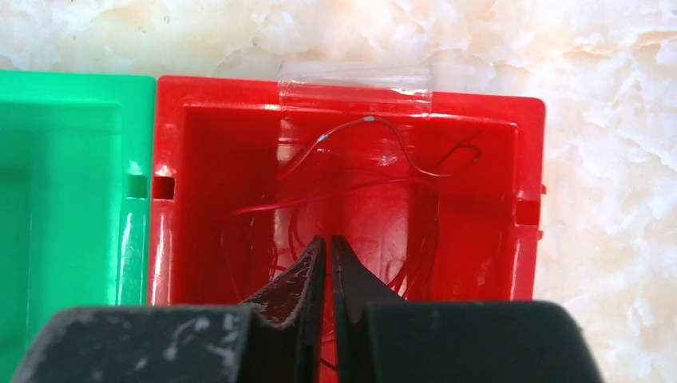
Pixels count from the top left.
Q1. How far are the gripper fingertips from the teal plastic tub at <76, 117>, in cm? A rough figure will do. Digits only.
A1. 11

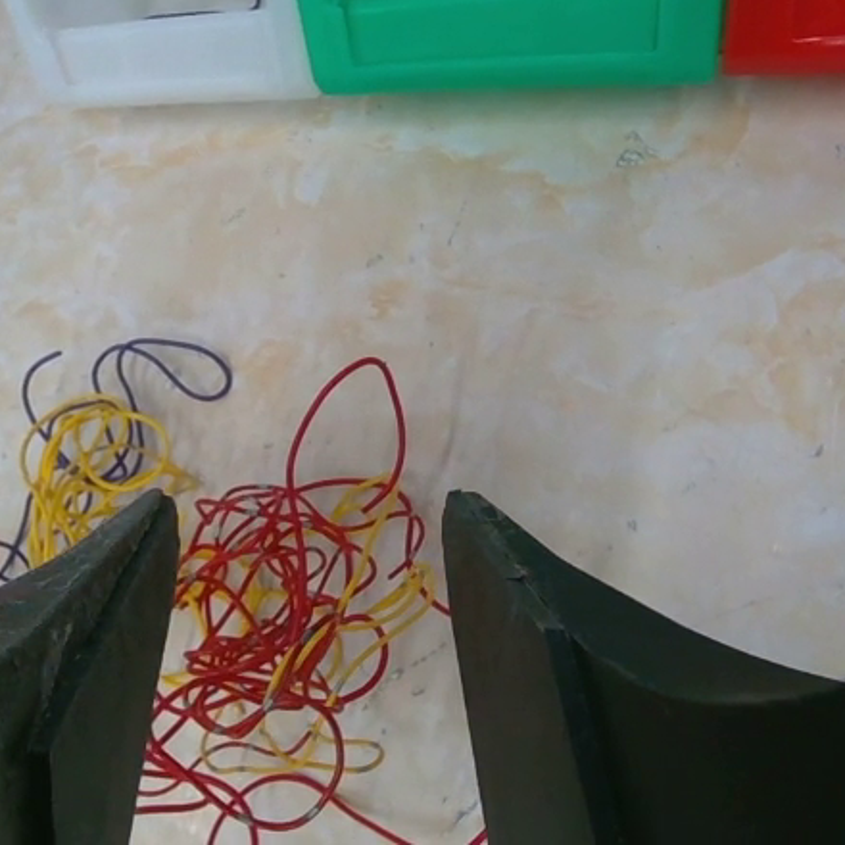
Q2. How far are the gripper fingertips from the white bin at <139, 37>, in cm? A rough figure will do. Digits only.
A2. 21

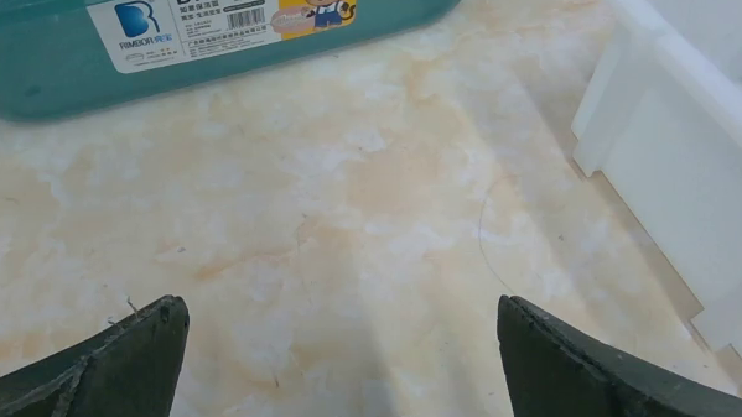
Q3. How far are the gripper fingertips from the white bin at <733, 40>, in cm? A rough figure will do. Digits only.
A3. 24

